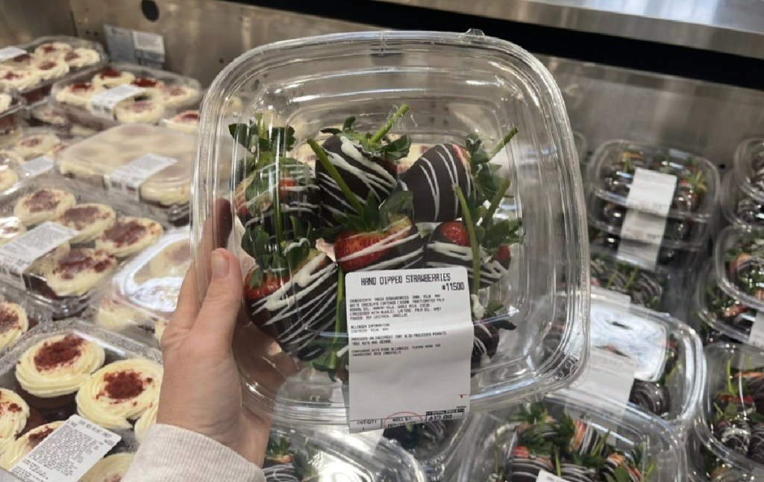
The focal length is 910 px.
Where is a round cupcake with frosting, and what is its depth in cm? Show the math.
Location: (57, 370)
Opposite edges: (19, 393), (97, 344)
Apparent size = sqrt((97 - 19)^2 + (393 - 344)^2) = 92 px
Actual size ≈ 7.6 cm
Distance = focal length * actual size / apparent size = 910 * 7.6 / 92 = 75.2 cm
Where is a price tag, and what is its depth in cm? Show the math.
Location: (408, 347)
Opposite edges: (401, 424), (415, 270)
Apparent size = sqrt((415 - 401)^2 + (424 - 270)^2) = 155 px
Actual size ≈ 8.4 cm
Distance = focal length * actual size / apparent size = 910 * 8.4 / 155 = 49.3 cm
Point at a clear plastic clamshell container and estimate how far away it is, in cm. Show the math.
Location: (412, 215)
Opposite edges: (198, 157), (586, 254)
Apparent size = sqrt((586 - 198)^2 + (254 - 157)^2) = 400 px
Actual size ≈ 23.7 cm
Distance = focal length * actual size / apparent size = 910 * 23.7 / 400 = 53.9 cm
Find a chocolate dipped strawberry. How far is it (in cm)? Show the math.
Location: (358, 167)
Opposite edges: (321, 215), (407, 106)
Apparent size = sqrt((407 - 321)^2 + (215 - 106)^2) = 139 px
Actual size ≈ 7.7 cm
Distance = focal length * actual size / apparent size = 910 * 7.7 / 139 = 50.4 cm
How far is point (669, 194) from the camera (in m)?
0.849
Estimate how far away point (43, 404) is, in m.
0.718
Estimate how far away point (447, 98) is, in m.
0.596
